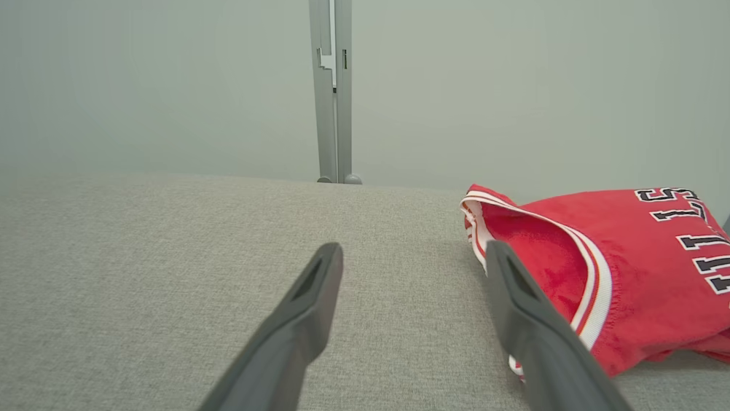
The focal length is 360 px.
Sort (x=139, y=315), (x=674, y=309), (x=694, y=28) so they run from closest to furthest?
(x=674, y=309) < (x=139, y=315) < (x=694, y=28)

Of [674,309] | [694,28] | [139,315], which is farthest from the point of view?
[694,28]

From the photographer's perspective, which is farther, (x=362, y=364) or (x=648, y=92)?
(x=648, y=92)

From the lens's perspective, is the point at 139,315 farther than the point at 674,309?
Yes

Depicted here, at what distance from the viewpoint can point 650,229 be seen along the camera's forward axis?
24.0 centimetres

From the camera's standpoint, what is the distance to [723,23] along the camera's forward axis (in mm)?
590

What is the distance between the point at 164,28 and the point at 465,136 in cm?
58.8

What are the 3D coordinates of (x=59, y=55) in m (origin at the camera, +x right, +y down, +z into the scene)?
(-0.568, -0.280, 0.706)

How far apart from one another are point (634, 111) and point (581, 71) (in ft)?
0.495

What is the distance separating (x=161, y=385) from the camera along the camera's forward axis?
0.213 metres

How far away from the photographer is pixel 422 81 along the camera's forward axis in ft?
2.235

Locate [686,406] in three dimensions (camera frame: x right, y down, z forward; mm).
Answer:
(206, 129, 199)

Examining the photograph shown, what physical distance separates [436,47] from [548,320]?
66.4 centimetres

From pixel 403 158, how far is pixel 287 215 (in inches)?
16.66

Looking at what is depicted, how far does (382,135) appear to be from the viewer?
0.735 metres

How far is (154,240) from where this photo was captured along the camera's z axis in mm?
331

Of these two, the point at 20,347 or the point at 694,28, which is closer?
the point at 20,347

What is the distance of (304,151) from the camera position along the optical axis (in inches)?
29.90

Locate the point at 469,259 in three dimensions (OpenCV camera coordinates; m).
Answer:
(0.095, 0.049, 0.318)

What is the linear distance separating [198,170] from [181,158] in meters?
0.039

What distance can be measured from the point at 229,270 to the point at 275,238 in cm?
5.3

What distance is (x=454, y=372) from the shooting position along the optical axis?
0.219 metres

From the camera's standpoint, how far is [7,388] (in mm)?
209
